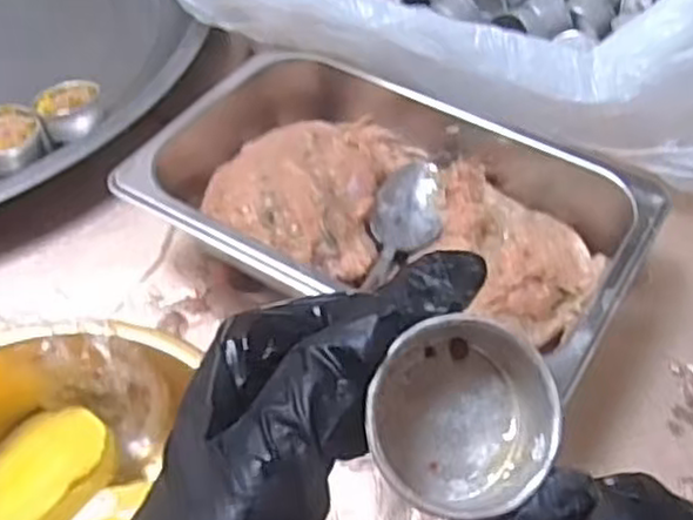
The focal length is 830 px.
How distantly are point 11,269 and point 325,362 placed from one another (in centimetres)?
36.9

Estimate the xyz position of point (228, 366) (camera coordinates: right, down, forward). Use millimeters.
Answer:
(-27, 25, 197)

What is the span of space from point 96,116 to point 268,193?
175 mm

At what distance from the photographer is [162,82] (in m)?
0.56

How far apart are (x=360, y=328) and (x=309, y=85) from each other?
339 mm

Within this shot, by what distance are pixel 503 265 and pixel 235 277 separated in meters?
0.15

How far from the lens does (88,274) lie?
1.609ft

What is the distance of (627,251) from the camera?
0.41 meters

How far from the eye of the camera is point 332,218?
43.6 cm

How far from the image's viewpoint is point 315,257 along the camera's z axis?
0.43m

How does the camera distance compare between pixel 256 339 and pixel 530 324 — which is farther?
pixel 530 324

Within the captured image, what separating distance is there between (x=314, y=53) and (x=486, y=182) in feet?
0.44

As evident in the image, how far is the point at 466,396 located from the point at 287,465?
0.06m

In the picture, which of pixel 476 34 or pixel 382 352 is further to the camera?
pixel 476 34

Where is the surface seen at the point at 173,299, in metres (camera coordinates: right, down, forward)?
(-0.096, 0.022, 0.475)

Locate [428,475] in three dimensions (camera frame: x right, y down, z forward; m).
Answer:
(0.020, 0.052, 0.203)

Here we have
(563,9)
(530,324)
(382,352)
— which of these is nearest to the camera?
(382,352)

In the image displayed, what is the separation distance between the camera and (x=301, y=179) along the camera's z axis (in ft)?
1.43

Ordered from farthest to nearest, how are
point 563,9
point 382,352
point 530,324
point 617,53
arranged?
point 563,9, point 617,53, point 530,324, point 382,352

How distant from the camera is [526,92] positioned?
46.5 centimetres

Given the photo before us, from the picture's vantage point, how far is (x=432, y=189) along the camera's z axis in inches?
18.51

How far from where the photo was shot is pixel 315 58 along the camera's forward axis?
503mm

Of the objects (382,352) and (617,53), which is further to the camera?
(617,53)
